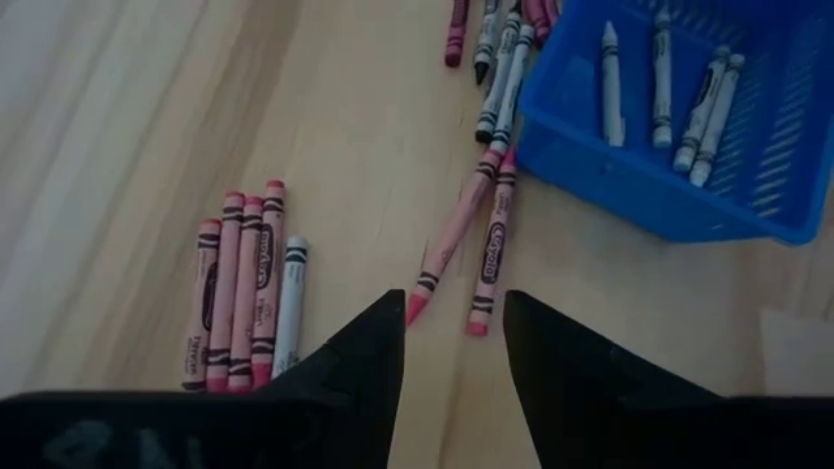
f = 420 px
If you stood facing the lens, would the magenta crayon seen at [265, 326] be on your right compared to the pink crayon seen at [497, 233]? Yes.
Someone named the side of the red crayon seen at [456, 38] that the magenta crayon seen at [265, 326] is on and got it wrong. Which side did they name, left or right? Right.
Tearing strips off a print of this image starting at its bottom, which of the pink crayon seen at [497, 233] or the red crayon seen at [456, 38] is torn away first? The pink crayon.
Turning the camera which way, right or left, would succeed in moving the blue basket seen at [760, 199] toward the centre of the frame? Right.
